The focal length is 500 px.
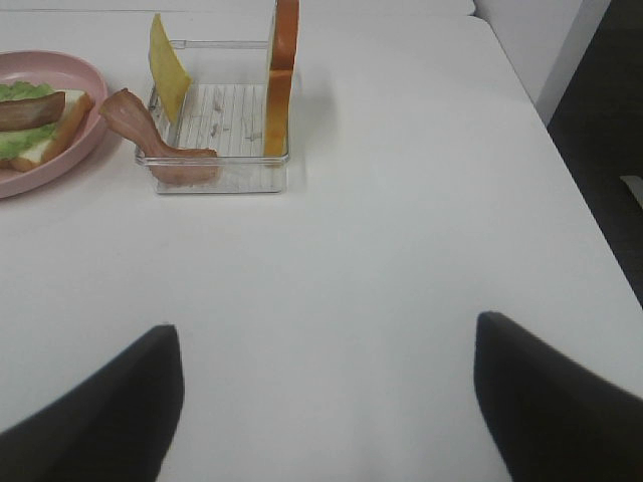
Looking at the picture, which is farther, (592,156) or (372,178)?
(592,156)

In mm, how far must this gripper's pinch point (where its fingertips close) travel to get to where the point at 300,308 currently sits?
273

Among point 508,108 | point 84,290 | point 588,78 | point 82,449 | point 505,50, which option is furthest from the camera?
point 588,78

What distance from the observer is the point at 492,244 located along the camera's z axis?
0.439 metres

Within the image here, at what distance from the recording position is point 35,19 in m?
0.646

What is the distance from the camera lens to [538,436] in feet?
0.301

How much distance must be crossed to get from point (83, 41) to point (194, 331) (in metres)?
0.435

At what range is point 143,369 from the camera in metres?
0.096

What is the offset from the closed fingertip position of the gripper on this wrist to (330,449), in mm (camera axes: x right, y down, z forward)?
(5, 115, 205)

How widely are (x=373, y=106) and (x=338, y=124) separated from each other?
50 millimetres

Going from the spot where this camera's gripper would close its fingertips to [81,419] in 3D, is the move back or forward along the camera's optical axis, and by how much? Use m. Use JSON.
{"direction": "back", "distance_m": 0.042}

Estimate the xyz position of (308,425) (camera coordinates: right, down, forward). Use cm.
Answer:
(-0.8, 13.4, 33.4)

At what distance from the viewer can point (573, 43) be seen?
0.499 meters

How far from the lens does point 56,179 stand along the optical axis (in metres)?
0.472

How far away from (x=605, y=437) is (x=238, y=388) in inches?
12.08

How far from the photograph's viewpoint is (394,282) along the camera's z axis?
1.343 feet

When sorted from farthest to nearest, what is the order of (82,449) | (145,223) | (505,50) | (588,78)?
(588,78)
(505,50)
(145,223)
(82,449)

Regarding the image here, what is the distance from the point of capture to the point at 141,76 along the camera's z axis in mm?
578

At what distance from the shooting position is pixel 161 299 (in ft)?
1.290

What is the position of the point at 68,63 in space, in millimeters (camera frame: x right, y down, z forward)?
(-272, -171, 546)

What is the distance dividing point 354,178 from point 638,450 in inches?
16.87

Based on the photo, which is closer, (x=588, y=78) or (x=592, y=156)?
(x=592, y=156)

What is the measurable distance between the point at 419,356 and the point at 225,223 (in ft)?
0.656

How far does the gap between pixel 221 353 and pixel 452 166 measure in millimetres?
288

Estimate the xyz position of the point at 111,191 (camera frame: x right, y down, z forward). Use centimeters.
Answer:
(-19.4, -2.9, 46.5)

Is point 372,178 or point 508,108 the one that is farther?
point 508,108

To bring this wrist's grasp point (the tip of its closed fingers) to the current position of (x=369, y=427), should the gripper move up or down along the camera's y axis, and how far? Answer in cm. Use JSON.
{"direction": "down", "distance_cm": 10.4}
